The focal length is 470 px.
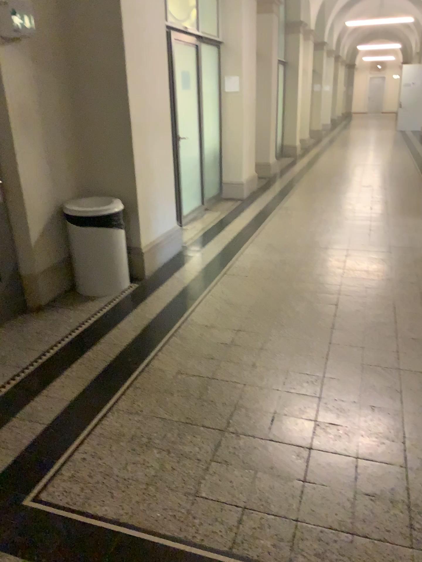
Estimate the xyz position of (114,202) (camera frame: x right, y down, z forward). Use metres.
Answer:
(-0.77, -0.59, 3.75)

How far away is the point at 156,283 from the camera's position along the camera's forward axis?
4.01m

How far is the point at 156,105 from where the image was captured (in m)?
4.09

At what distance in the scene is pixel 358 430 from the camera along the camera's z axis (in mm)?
2199

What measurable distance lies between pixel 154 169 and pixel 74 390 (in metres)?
2.30

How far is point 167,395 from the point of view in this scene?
2506 mm

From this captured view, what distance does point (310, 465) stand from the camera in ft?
6.57

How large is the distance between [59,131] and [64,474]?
8.59 ft

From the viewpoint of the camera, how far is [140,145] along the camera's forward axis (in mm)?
3965

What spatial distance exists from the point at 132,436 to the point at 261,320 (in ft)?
4.56

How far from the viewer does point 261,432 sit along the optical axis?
2205 millimetres

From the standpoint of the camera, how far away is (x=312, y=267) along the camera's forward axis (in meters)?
4.23

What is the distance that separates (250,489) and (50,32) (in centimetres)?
329

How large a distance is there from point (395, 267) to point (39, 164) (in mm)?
3091

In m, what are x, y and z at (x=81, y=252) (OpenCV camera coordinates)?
(-1.02, -0.18, 3.69)

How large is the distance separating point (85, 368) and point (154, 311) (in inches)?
32.5

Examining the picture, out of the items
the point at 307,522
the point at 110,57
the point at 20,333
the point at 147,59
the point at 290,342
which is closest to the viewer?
the point at 307,522

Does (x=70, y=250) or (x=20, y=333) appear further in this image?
(x=70, y=250)

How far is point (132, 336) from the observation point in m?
3.13

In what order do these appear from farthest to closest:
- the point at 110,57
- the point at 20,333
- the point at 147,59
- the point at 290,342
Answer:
the point at 147,59 > the point at 110,57 > the point at 20,333 > the point at 290,342

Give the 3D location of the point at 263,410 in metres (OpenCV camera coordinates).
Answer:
(0.27, 0.69, 2.36)

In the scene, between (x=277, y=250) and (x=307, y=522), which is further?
(x=277, y=250)

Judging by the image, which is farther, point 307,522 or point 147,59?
point 147,59
